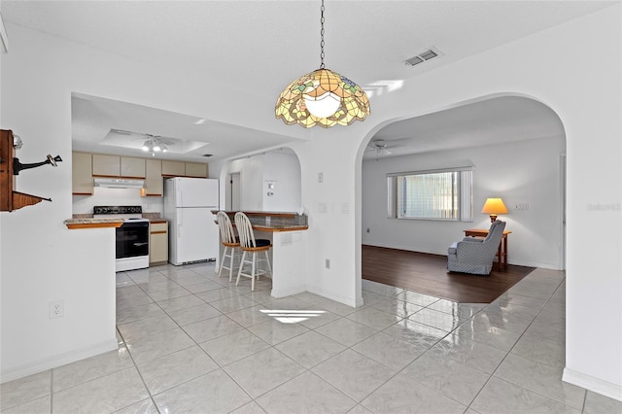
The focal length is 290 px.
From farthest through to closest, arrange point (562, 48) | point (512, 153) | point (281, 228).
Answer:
point (512, 153), point (281, 228), point (562, 48)

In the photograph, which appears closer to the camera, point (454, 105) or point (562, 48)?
point (562, 48)

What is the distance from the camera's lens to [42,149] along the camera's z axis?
210cm

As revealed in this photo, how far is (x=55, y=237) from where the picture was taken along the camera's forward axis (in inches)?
84.2

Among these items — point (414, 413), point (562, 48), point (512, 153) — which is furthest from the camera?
point (512, 153)

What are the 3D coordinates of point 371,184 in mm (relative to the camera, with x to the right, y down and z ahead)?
(1706, -641, 8242)

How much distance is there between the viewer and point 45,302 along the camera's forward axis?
82.5 inches

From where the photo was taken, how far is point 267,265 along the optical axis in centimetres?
478

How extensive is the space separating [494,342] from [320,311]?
1646 mm

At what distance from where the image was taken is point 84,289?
7.42ft

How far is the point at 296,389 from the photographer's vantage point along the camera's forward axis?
188cm

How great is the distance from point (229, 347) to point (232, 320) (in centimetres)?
58

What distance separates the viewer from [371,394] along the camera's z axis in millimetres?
1827

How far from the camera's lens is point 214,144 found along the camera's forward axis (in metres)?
4.53

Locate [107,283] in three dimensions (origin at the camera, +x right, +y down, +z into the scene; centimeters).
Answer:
(-164, 62, 237)

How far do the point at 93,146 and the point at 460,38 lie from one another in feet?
16.6

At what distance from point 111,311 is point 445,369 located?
8.62 ft

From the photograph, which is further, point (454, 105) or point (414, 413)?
point (454, 105)

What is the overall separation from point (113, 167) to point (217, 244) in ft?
7.51

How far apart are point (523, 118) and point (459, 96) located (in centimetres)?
246

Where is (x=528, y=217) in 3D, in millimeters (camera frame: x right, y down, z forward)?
(4160, 195, 5621)

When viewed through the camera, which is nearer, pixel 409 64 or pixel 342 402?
pixel 342 402

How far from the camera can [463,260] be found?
5035 mm
